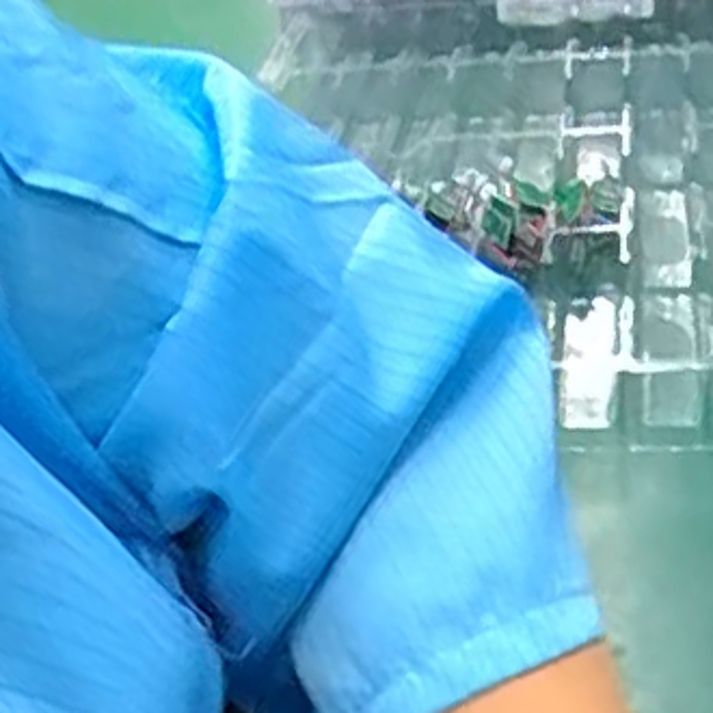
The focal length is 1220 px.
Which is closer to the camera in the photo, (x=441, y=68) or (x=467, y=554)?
(x=467, y=554)

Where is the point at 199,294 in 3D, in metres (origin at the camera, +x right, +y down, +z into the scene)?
(-0.034, -0.014, 0.271)

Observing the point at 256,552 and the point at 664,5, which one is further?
the point at 664,5

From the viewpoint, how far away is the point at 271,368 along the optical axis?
10.89 inches

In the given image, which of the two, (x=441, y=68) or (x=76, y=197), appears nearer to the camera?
(x=76, y=197)

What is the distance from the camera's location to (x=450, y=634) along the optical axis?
271mm

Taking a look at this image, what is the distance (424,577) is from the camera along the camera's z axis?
0.278 metres

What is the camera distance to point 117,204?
10.51 inches

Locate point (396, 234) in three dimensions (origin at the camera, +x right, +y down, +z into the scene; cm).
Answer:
(1.0, -3.1, 30.9)

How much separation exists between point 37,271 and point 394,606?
0.350ft

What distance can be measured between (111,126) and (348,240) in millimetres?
63

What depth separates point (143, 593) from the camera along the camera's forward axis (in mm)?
261

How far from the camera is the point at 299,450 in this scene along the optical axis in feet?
0.919

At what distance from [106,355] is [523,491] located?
0.331ft

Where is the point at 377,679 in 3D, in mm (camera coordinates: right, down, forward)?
(5, 72, 276)

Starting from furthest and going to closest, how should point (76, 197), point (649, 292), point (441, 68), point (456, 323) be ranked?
point (441, 68) → point (649, 292) → point (456, 323) → point (76, 197)

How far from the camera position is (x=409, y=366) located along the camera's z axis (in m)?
0.287

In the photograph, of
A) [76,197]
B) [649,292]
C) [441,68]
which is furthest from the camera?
[441,68]

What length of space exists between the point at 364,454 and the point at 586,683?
0.071 meters

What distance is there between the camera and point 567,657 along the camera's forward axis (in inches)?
10.59

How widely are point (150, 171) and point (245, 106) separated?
1.54 inches

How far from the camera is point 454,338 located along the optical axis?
0.292 m

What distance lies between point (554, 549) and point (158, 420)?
0.313 feet
